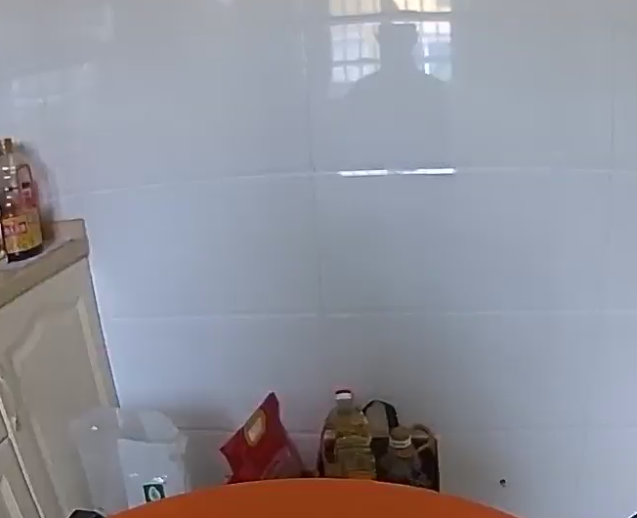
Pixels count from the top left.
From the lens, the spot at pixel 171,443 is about 4 feet away.
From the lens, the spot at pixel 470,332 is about 4 feet away.
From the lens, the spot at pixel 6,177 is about 4 feet away.
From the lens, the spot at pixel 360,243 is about 4 feet away.
